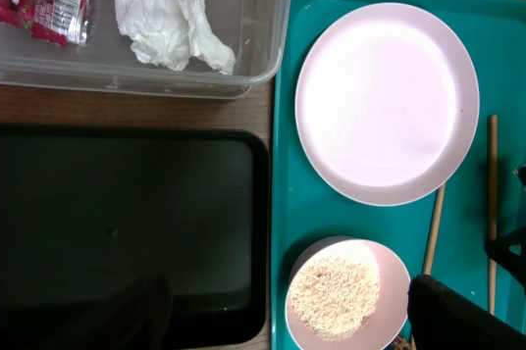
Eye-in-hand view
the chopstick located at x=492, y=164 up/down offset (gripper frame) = 7.0 cm down
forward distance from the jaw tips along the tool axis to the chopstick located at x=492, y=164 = 24.6 cm
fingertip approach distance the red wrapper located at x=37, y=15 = 18.0 cm
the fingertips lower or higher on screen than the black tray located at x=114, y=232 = Lower
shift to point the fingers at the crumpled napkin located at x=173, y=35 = 9.0 cm left, 6.1 cm up
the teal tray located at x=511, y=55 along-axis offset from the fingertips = 29.2 cm
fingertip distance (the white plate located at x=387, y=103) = 26.1 cm
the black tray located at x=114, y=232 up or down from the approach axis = Down
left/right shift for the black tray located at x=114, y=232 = 15.8 cm left
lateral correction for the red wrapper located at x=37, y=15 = Left
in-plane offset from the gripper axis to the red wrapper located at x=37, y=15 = 18.0 cm left, 7.5 cm up
